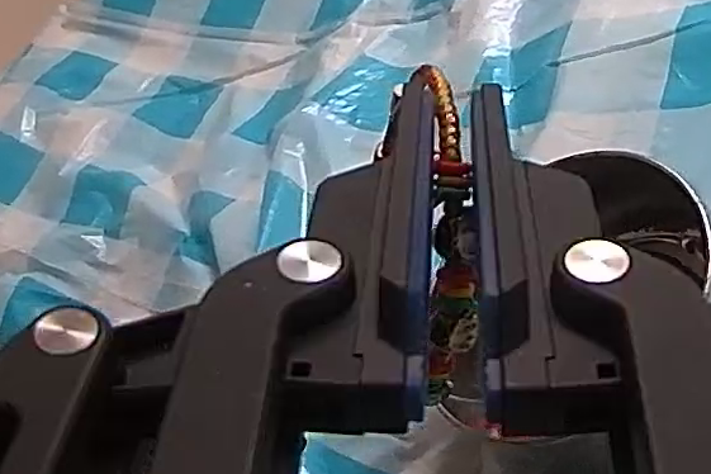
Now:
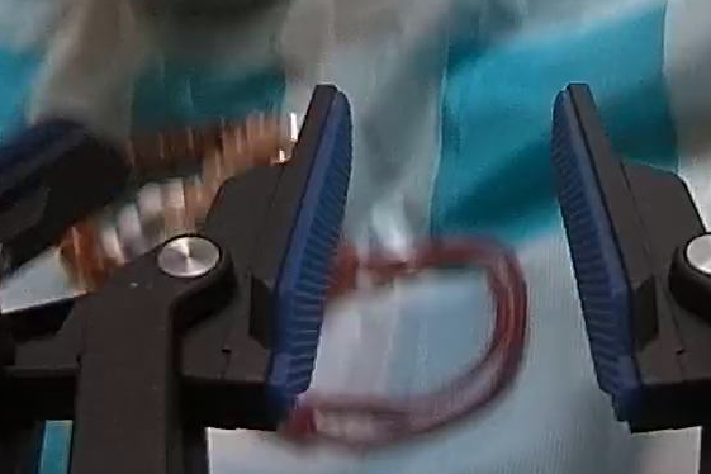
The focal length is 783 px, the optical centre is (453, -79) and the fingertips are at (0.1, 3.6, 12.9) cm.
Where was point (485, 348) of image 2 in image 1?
out of view
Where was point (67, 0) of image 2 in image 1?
[422, 440]
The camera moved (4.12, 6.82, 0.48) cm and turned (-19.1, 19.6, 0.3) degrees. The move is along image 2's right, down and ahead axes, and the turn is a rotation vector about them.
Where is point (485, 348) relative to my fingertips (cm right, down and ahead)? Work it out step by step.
In image 1: out of view, so can't triangulate
Estimated depth: about 12.7 cm
Right of the camera: about 0.6 cm
Down from the camera: about 7.8 cm
From the fingertips = (right, down, depth) - fingertips = (0.6, 7.8, 12.7) - (0.1, 3.6, 12.9) = (0.5, 4.2, -0.2) cm
Would closing now pinch that exact spot? no
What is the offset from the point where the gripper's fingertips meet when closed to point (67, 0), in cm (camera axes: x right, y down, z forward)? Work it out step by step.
In image 1: (422, 440)
Lens distortion: too large to triangulate
Estimated depth: about 25.3 cm
Right of the camera: about -13.7 cm
Down from the camera: about 2.8 cm
From the fingertips = (right, down, depth) - fingertips = (-13.7, 2.8, 25.3) - (0.1, 3.6, 12.9) = (-13.8, -0.8, 12.4) cm
Would closing now pinch that exact spot? no
